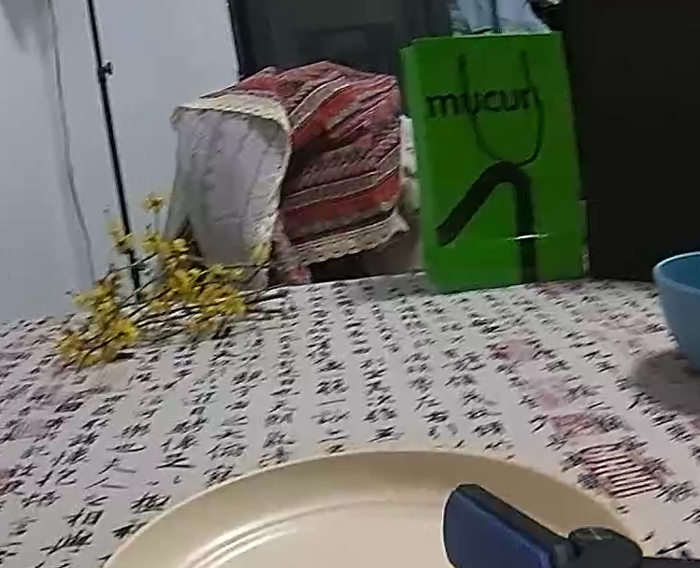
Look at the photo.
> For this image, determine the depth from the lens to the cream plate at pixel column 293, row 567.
Roughly 27.8 cm from the viewpoint.
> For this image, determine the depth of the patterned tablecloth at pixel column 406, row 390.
Roughly 52.0 cm from the viewpoint.
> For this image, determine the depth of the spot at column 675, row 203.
Roughly 70.5 cm from the viewpoint.
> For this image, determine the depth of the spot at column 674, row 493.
Roughly 33.4 cm from the viewpoint.
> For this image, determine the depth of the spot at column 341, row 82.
Roughly 136.7 cm from the viewpoint.
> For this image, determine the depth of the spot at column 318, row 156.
Roughly 132.5 cm from the viewpoint.
